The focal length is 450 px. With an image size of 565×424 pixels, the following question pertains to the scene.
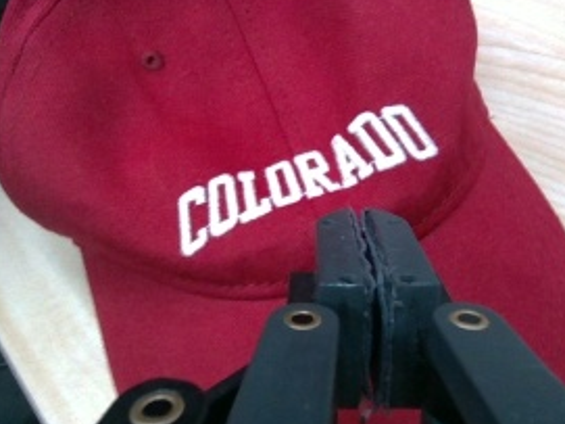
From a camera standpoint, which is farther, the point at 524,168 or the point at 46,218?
the point at 524,168

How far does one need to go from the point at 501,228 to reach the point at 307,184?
0.240 ft

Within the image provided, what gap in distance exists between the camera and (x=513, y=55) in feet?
0.706

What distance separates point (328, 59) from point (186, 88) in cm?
4.6

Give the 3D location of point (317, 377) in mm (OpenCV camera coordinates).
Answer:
(5, 21, 57)

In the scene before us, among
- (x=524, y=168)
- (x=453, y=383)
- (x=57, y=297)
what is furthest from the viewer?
(x=57, y=297)

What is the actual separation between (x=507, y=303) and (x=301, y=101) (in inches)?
3.59

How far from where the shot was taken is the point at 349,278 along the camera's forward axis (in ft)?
0.262

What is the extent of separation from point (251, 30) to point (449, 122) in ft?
0.228

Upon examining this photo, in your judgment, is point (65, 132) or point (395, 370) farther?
point (65, 132)

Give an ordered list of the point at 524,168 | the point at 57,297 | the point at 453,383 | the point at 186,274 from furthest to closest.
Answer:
the point at 57,297
the point at 524,168
the point at 186,274
the point at 453,383

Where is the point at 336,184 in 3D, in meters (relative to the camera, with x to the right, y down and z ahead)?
(0.016, -0.008, 0.132)

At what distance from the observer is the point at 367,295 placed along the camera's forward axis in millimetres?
79

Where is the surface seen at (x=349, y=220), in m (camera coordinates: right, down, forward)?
(0.016, 0.002, 0.108)

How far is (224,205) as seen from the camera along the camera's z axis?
13.8 centimetres

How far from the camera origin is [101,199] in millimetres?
144

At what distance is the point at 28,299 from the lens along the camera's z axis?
20.0 cm

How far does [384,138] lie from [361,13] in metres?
0.040

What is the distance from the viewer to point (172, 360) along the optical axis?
14.2 cm

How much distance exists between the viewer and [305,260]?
0.127 meters

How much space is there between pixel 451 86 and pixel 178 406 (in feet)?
0.417

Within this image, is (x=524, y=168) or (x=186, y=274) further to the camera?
(x=524, y=168)

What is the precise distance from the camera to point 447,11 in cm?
14.4
